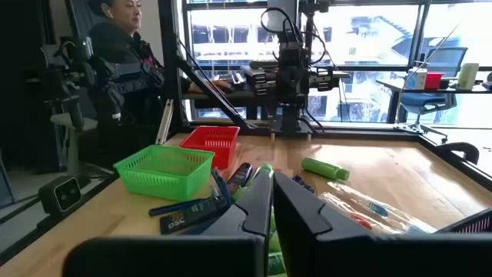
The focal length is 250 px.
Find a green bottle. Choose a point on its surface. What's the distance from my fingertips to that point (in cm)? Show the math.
Where the fingertips would meet: pixel (275, 180), depth ≈ 10.9 cm
Green bottle: pixel (335, 173), depth ≈ 49.7 cm
Forward = object depth − fingertip depth = 49.7 − 10.9 = 38.8 cm
Right of the fingertips ≈ 15.7 cm
Down from the fingertips ≈ 5.2 cm
Distance = √(forward² + right² + down²) = √(38.8² + 15.7² + 5.2²) = 42.2 cm
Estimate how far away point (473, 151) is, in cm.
57.7
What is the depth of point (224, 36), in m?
3.515
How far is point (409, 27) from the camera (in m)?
3.195
